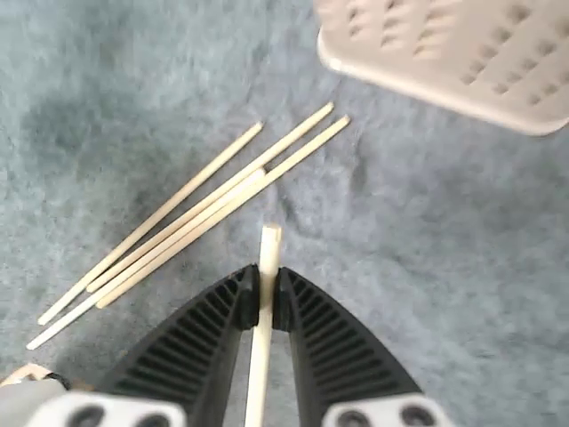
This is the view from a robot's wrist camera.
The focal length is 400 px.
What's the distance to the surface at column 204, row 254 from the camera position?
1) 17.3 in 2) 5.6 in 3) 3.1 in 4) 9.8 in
4

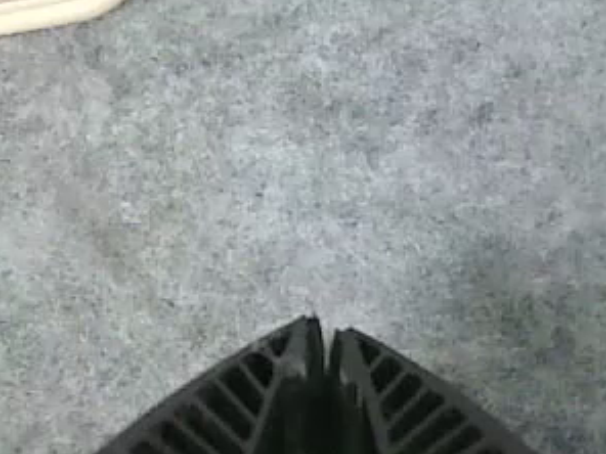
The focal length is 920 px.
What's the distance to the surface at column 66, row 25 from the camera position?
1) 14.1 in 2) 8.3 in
2

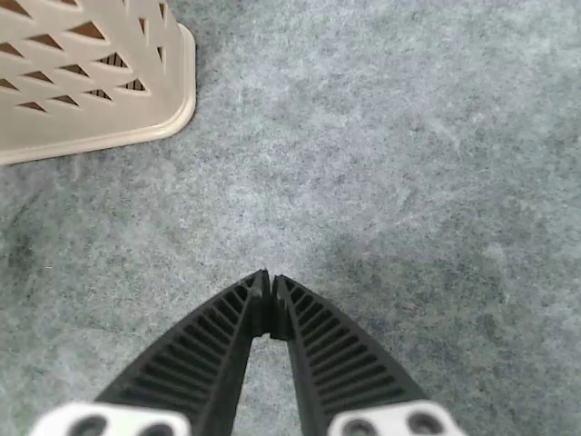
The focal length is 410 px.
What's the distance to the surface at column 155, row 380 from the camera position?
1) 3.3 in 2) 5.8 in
1

